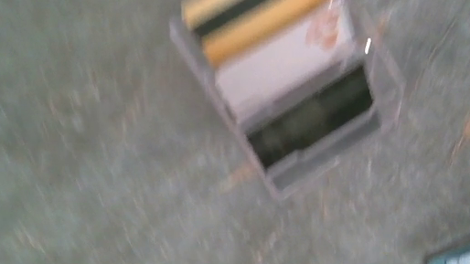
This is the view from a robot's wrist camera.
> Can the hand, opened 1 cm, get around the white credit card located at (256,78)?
no
